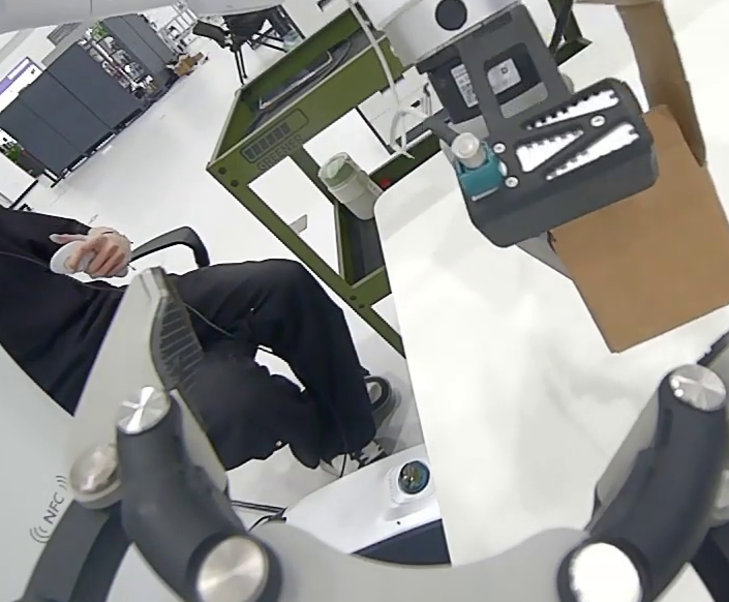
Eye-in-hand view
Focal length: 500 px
Tell me the distance from the viewpoint to pixel 90,113. Measure in feet.
Answer:
16.3 ft
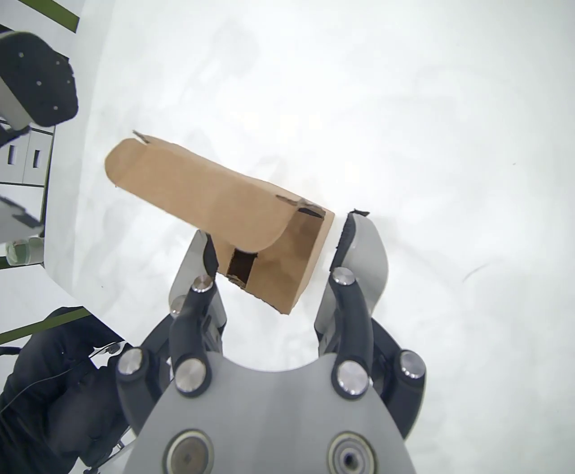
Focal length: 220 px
Tell me the distance from the viewpoint to pixel 286,322. Measure in feet.
Answer:
0.8 ft
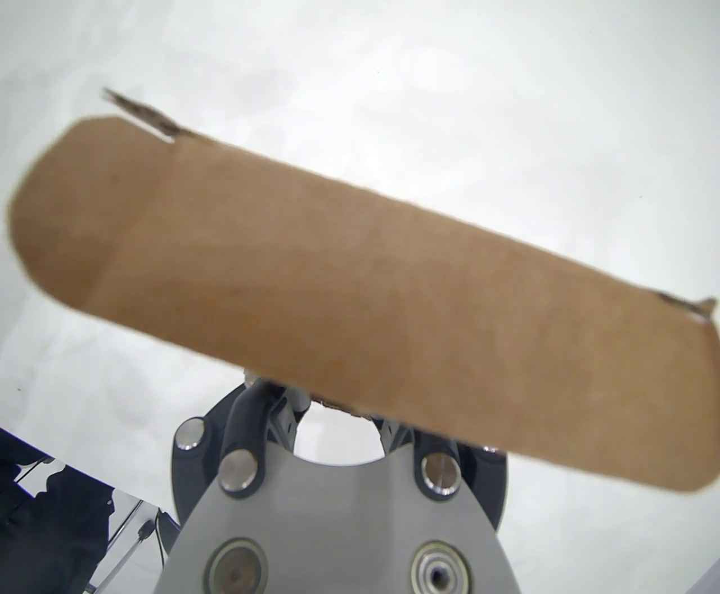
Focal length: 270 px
Tell me the distance from the viewpoint to pixel 612,269. Measure in feet.
Answer:
0.6 ft
